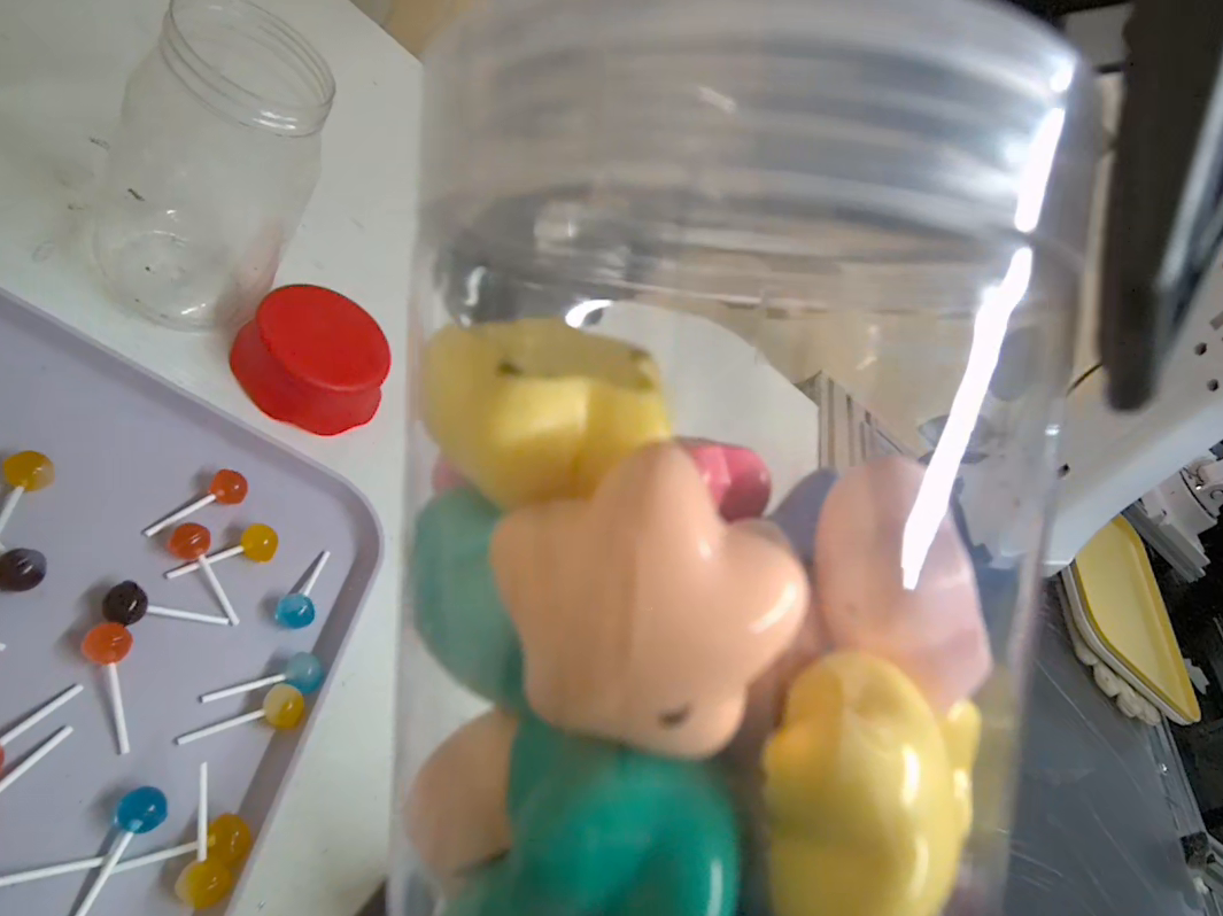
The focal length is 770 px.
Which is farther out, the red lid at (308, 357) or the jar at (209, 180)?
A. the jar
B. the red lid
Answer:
B.
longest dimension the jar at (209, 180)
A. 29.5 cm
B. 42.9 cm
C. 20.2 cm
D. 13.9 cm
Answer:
D.
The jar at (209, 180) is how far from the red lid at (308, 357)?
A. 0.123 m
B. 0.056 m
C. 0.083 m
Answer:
C.
